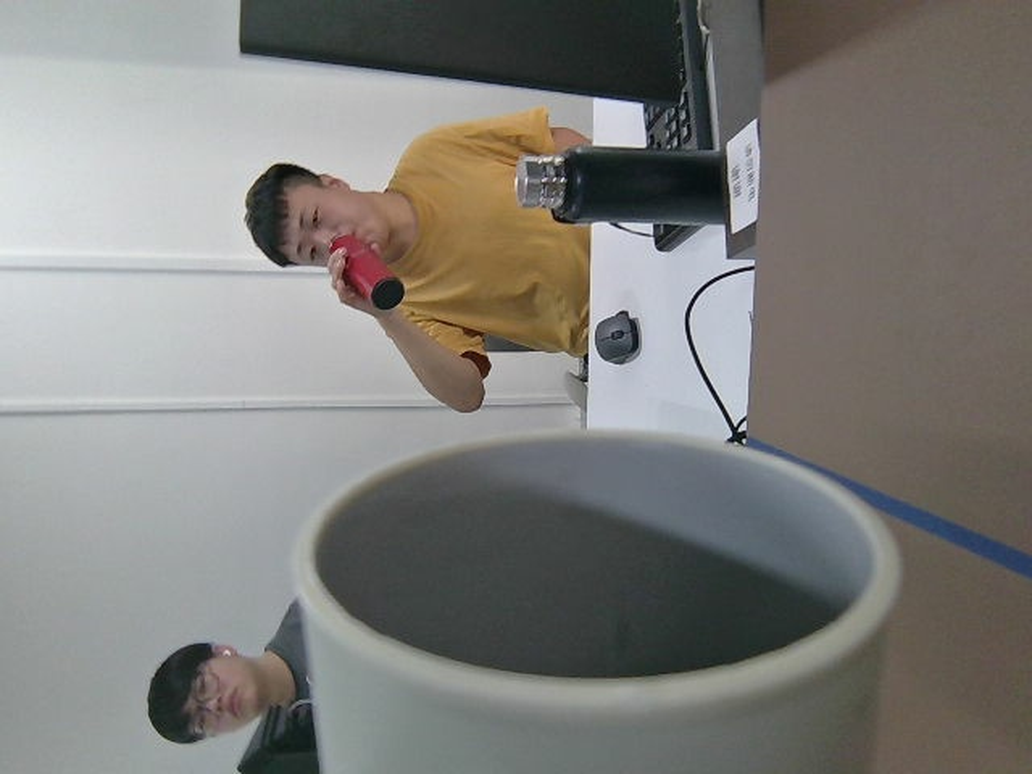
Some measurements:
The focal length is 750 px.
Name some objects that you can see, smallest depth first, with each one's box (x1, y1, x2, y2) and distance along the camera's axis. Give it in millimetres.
black monitor: [240, 0, 680, 105], 553 mm
black bottle: [516, 145, 724, 226], 664 mm
black computer mouse: [595, 310, 640, 364], 1020 mm

